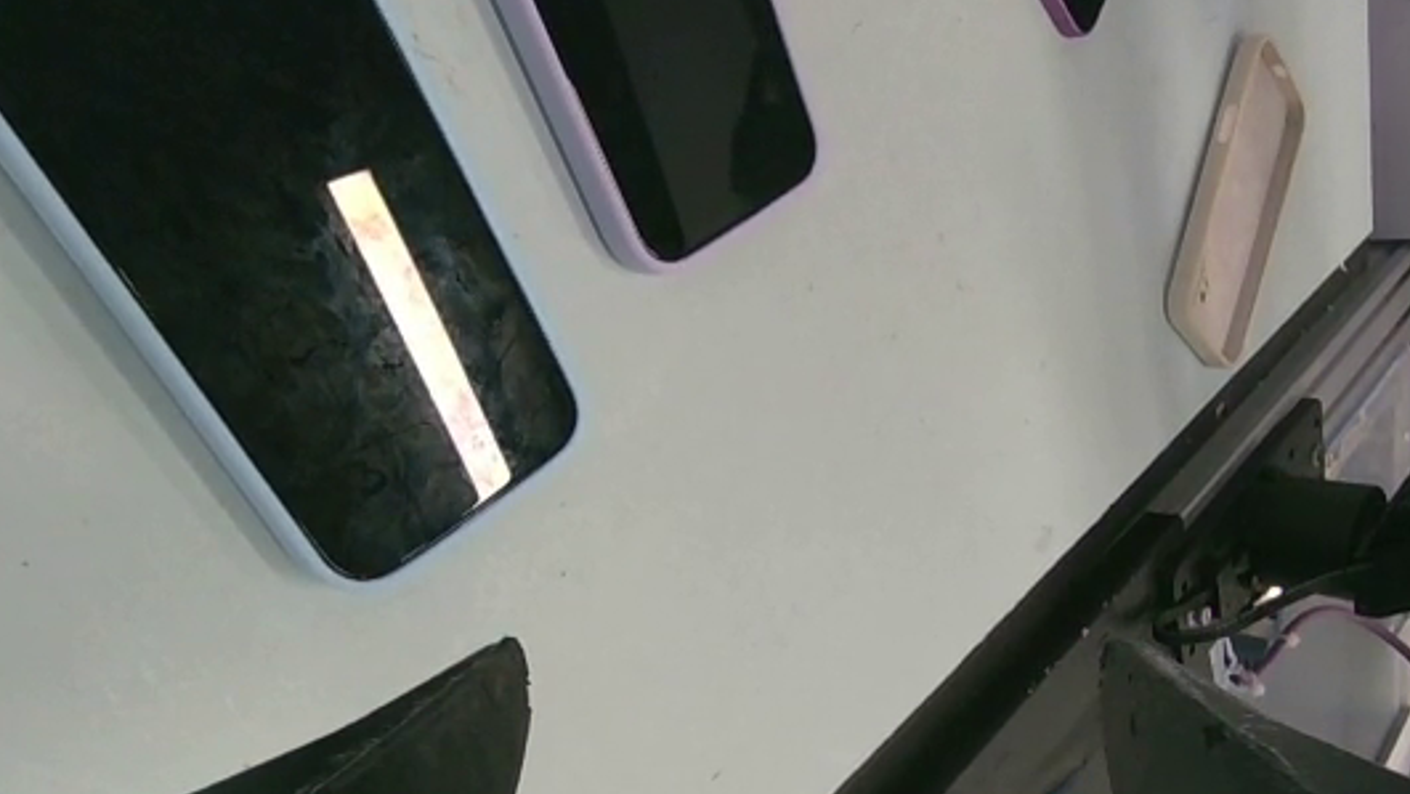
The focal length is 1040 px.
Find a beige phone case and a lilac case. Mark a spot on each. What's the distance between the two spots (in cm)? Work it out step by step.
Beige phone case: pixel (1246, 165), depth ≈ 51.1 cm
Lilac case: pixel (527, 25), depth ≈ 23.1 cm
Difference in the image plane ≈ 28.6 cm
Depth difference = 51.1 - 23.1 = 28.0 cm
Total distance = √(difference in the image plane² + depth difference²) = √(28.6² + 28.0²) = 40.0 cm
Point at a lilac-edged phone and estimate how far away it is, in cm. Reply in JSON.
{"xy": [633, 3], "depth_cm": 24.5}
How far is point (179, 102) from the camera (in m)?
0.183
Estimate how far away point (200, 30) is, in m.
0.184
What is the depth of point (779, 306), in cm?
31.0
